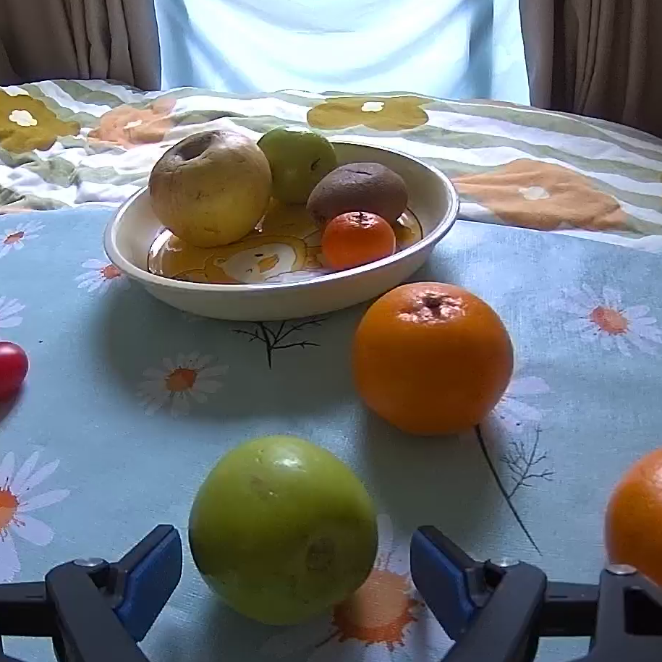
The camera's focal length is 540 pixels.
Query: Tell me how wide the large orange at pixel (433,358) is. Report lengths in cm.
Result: About 5.9 cm
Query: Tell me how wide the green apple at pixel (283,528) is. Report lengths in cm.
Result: About 4.5 cm
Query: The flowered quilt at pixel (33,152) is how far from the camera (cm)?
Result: About 104.9 cm
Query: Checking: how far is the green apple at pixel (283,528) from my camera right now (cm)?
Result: About 11.7 cm
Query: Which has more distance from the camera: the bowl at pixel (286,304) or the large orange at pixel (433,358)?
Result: The bowl
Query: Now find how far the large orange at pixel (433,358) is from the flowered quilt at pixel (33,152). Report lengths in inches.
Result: About 48.4 in
